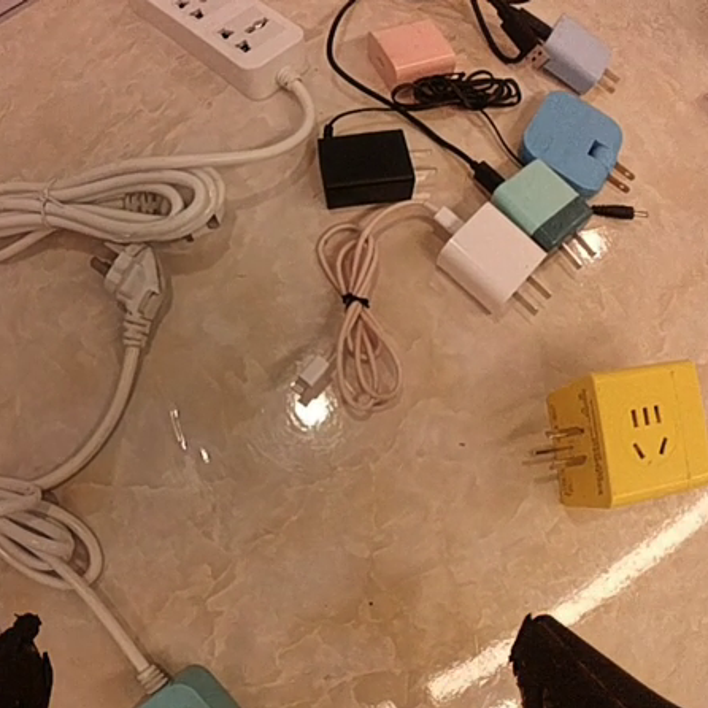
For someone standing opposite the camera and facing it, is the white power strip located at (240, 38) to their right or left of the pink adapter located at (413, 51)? right
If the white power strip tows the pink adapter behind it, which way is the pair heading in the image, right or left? left
